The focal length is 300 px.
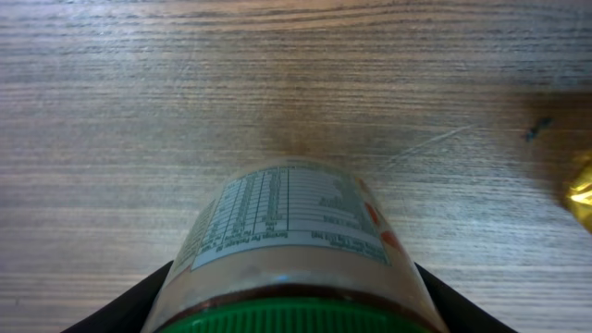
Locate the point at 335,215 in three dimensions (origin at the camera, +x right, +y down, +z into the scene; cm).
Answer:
(1.0, 1.2, 7.2)

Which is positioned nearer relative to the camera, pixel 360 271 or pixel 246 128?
pixel 360 271

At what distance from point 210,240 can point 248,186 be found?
22 mm

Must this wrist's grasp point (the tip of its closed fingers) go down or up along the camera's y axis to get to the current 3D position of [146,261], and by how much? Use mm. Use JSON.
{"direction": "down", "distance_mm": 20}

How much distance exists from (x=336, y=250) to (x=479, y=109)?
102mm

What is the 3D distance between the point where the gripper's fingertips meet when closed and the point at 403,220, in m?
0.079

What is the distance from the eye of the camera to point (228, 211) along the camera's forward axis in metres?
0.078

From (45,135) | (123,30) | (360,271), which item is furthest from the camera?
(45,135)

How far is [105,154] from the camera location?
5.58 inches

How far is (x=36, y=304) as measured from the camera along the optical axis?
19.3 cm

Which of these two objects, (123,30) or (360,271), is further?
(123,30)

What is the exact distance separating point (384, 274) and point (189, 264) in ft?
0.138

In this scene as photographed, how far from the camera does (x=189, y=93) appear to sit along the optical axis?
12.7cm

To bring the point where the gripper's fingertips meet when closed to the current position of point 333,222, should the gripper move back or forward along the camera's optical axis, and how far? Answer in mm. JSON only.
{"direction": "back", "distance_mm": 25}

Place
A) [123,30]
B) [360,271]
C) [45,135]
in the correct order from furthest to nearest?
1. [45,135]
2. [123,30]
3. [360,271]

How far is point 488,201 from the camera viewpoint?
0.469ft

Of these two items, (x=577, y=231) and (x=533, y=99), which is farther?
(x=577, y=231)

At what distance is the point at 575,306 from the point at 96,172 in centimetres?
27.0

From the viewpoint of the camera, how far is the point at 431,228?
15.1 centimetres

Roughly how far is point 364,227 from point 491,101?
0.091m

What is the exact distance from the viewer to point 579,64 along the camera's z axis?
115 millimetres

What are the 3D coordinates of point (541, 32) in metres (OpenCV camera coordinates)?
(0.093, -0.050, 0.111)

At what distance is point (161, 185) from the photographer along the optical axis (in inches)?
5.82

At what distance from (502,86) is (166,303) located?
0.455ft

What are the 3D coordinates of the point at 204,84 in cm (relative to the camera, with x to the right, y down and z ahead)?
(-3.7, -3.4, 12.5)

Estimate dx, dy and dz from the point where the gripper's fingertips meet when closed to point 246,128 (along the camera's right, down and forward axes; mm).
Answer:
(-20, -52, 38)

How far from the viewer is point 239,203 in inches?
3.12
